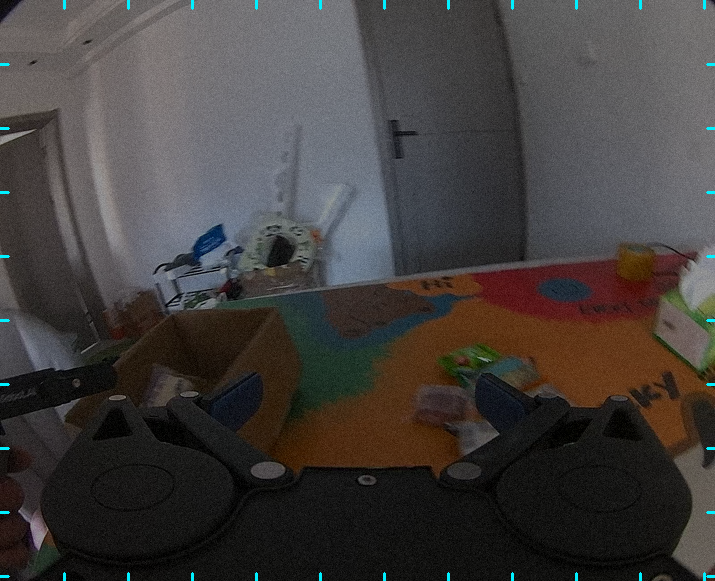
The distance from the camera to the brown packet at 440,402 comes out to 29 cm.
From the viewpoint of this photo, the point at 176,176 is 187 cm away.
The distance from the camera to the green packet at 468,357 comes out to 33 cm.
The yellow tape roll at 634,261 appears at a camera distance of 45 cm.
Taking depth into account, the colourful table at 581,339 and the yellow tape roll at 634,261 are 25 cm apart.
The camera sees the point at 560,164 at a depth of 132 cm.
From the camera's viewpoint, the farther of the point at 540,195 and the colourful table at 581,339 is the point at 540,195.
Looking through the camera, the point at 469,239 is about 199 cm away.
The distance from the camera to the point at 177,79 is 159 cm.
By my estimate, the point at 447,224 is 196 cm from the camera.
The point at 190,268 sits 200 cm from the camera.
